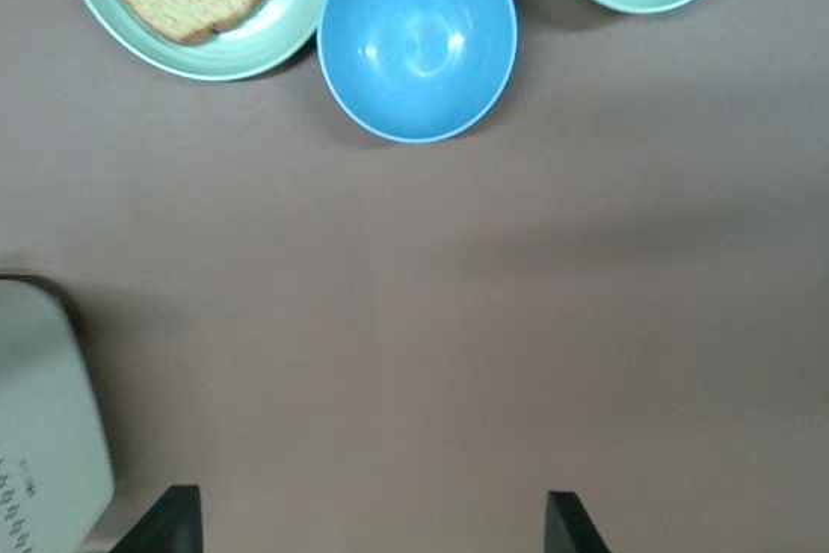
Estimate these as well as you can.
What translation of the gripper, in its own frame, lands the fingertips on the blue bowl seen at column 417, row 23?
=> Right by 1.5 centimeters, up by 24.6 centimeters, forward by 29.7 centimeters
